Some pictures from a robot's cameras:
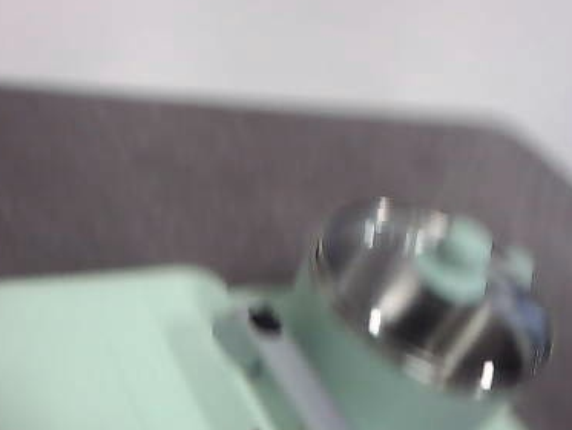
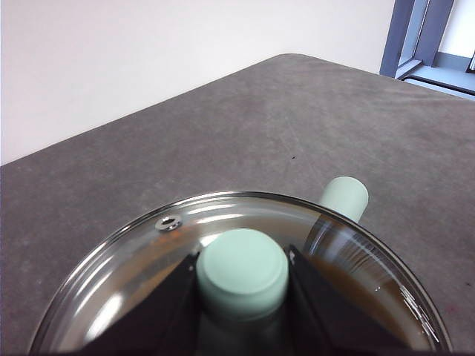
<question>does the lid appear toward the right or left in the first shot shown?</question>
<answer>right</answer>
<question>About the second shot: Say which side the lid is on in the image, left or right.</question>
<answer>left</answer>
